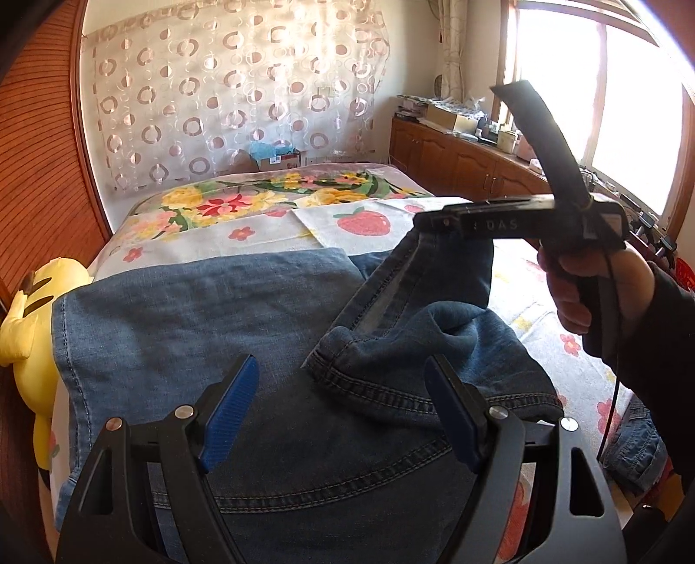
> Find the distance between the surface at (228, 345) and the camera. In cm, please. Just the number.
17.1
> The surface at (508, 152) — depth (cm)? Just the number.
128.4
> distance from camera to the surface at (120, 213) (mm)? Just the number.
1495
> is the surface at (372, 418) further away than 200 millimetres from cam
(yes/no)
no
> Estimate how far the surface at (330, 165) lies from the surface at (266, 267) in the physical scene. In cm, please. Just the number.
140.7
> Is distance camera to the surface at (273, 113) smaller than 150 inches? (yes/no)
yes
